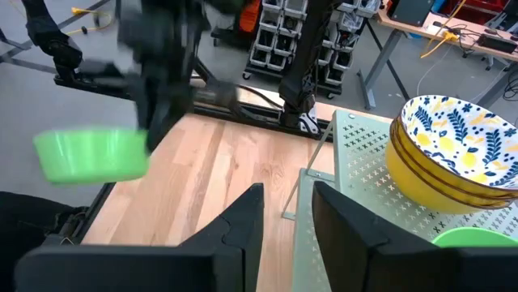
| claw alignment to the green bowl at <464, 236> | Right by 5.7 in, then down by 3.1 in. |
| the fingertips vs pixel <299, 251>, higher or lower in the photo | Higher. |
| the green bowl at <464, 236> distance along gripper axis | 2.5 in. |
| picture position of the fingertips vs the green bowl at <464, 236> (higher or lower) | Higher. |
